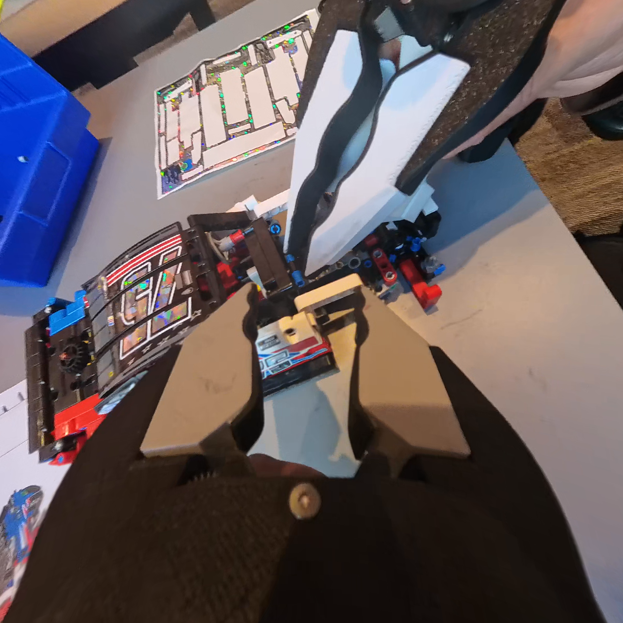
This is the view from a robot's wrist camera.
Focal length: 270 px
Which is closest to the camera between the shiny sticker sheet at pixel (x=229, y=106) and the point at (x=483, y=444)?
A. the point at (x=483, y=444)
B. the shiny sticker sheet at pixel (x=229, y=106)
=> A
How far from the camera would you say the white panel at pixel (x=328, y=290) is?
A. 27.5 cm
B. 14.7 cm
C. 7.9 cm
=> B
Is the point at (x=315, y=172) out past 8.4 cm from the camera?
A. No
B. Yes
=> B
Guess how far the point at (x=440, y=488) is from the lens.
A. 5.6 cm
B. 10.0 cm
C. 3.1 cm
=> A
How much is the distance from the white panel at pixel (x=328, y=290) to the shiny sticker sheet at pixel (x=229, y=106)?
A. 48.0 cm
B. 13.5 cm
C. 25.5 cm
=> C
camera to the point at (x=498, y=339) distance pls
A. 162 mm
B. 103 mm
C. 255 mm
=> A
